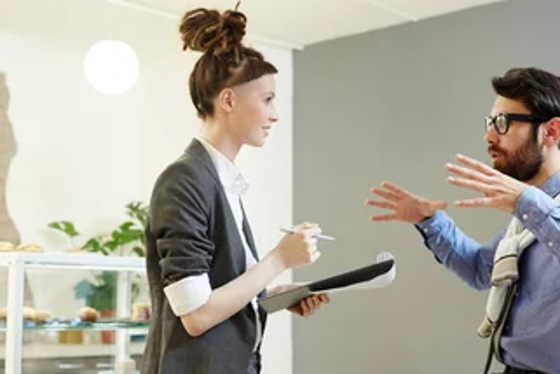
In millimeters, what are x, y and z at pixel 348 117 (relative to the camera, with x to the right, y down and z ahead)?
(392, -396, 5224)

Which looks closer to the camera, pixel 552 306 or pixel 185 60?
pixel 552 306

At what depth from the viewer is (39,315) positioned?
3.06 meters

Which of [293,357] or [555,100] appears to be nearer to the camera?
[555,100]

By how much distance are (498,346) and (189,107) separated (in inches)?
155

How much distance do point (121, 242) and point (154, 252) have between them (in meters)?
3.40

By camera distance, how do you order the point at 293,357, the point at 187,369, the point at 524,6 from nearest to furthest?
the point at 187,369
the point at 524,6
the point at 293,357

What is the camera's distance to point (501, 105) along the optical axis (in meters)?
2.03

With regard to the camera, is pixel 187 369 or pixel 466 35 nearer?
pixel 187 369

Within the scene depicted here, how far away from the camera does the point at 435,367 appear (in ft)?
15.0

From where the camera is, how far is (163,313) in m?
1.86

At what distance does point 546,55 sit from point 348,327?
1.84 metres

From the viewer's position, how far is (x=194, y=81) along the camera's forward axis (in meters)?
2.04

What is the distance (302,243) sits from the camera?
1.90 meters

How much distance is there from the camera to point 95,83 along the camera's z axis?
3.56 metres

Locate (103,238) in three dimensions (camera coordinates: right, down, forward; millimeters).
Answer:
(-1075, 315, 5521)

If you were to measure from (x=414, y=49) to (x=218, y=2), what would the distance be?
1.09 meters

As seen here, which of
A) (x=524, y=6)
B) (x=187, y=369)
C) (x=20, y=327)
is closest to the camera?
(x=187, y=369)

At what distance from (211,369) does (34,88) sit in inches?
157

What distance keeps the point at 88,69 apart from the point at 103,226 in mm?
2243

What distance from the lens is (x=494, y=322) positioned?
191 cm

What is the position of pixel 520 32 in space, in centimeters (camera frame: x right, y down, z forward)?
(119, -76, 449)

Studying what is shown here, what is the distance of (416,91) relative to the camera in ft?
16.0
